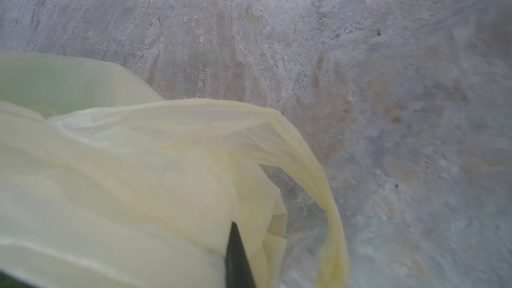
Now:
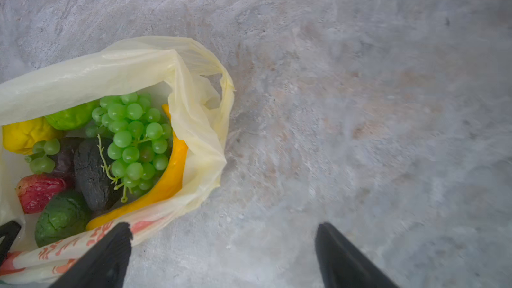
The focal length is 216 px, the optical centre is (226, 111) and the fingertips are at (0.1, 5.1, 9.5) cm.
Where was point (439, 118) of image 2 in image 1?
out of view
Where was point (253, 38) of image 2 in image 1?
[352, 48]
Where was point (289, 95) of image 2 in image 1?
[435, 183]
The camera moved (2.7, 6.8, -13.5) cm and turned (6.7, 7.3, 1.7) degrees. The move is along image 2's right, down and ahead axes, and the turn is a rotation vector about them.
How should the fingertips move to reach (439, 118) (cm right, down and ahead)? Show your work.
In image 1: out of view, so can't triangulate
Depth by eye ≈ 22.8 cm
Right of the camera = (x − centre x) × depth ÷ focal length = (439 − 226) × 22.8 ÷ 216 = 22.5 cm
Down from the camera = (y − centre y) × depth ÷ focal length = (118 − 111) × 22.8 ÷ 216 = 0.7 cm
Offset = (right, down, depth) − fingertips = (22.5, 0.7, 22.8) − (0.1, 5.1, 9.5) = (22.4, -4.4, 13.3) cm
Between the fingers? no
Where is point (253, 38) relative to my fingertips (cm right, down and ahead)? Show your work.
In image 1: (352, 48)
Lens distortion: small
With the camera's turn undone = (352, 48) rotated by (-6.7, -7.3, -1.7) degrees = (313, 75)
Disparity in x = 313 − 253 = 60 px
Pixels from centre = 313 − 226 = 87 px
Depth = (focal length × move right − pixels from centre × move ahead) ÷ disparity = (216 × 2.7 − 87 × (-13.5)) ÷ 60 = (583.2 − (-1174.5)) ÷ 60 = 1757.7 ÷ 60 = 29.3 cm
Right of the camera ≈ 3.6 cm
Down from the camera ≈ -9.2 cm
Offset = (right, down, depth) − fingertips = (3.6, -9.2, 29.3) − (0.1, 5.1, 9.5) = (3.5, -14.3, 19.8) cm
Between the fingers? no
